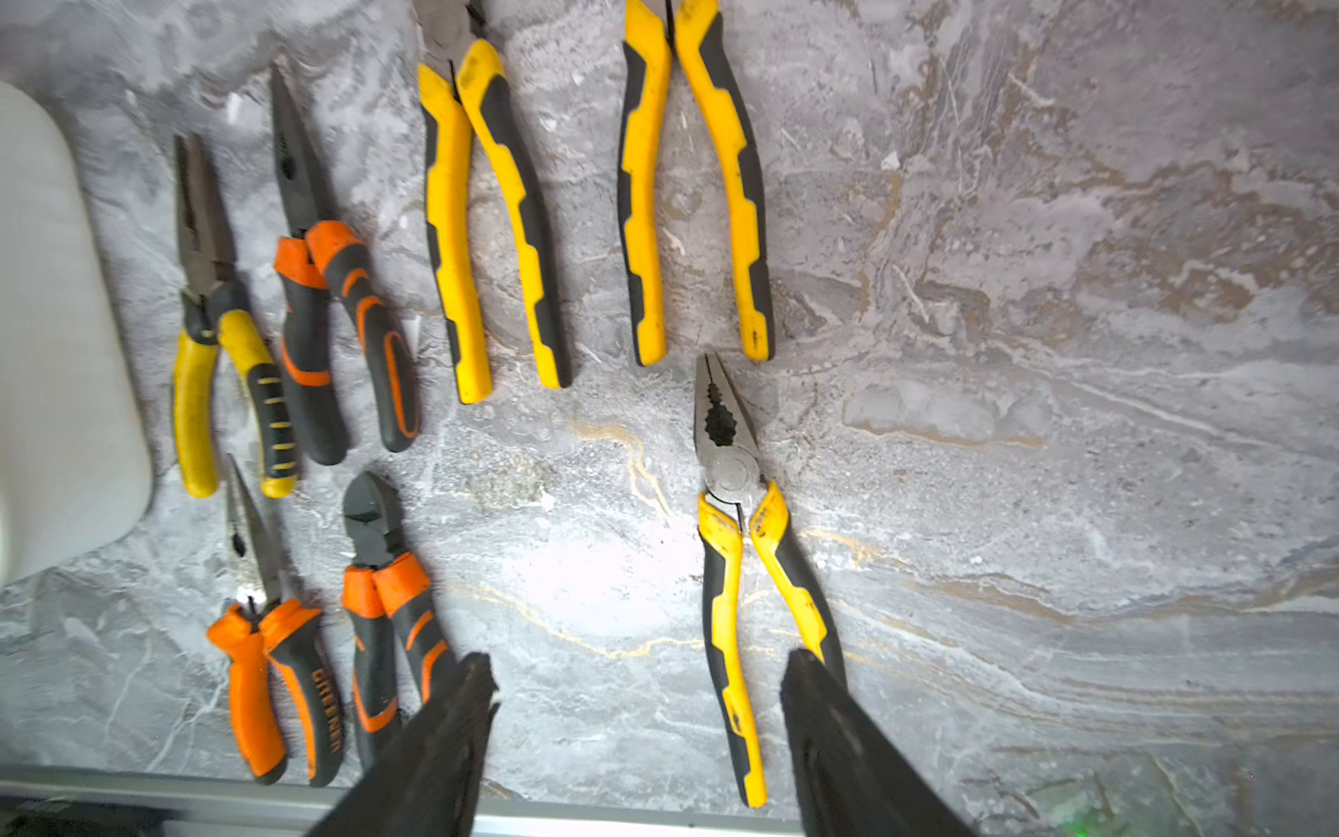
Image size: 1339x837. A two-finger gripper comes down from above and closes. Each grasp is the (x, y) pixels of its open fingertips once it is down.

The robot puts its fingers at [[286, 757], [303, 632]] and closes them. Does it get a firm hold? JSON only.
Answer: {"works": false, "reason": "too_narrow"}

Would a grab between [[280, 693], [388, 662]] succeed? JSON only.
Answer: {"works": false, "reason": "blocked"}

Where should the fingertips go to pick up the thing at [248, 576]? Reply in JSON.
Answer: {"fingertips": [[215, 616], [350, 621]]}

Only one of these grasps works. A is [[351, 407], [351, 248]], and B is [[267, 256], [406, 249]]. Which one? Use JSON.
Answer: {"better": "B", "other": "too_narrow"}

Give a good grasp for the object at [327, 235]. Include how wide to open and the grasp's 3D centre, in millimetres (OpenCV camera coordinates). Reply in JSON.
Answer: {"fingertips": [[278, 320], [444, 329]], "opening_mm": 89, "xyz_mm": [-133, -38, 217]}

